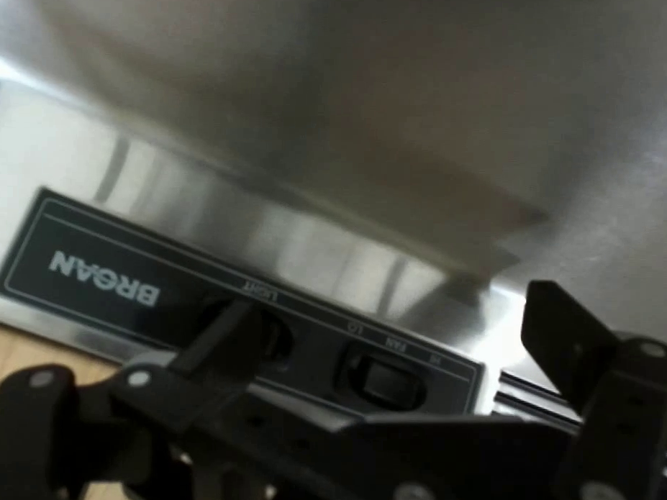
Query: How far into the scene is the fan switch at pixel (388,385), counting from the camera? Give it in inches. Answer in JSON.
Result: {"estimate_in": 6.3}
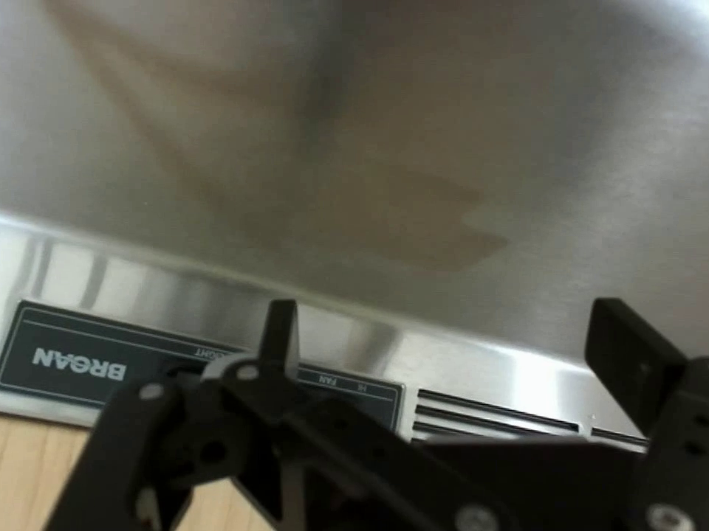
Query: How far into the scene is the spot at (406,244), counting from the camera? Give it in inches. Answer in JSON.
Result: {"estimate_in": 7.1}
